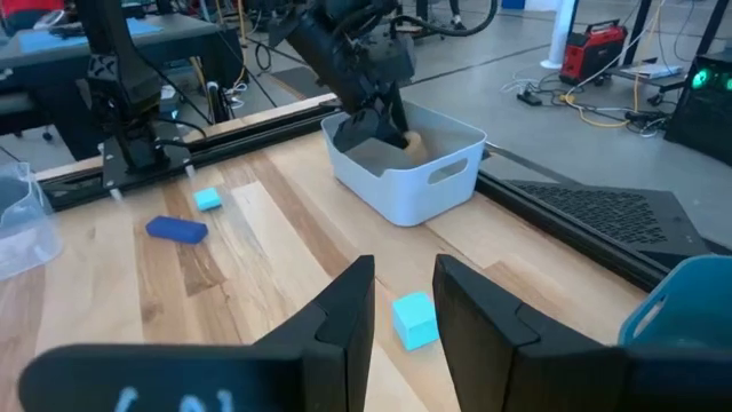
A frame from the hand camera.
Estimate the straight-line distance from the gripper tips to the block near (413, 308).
Around 204 millimeters, I'd say.
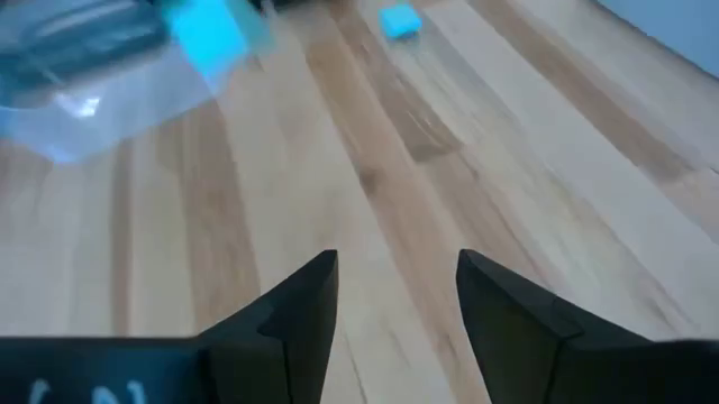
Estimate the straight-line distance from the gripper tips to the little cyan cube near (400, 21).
Around 286 millimeters, I'd say.
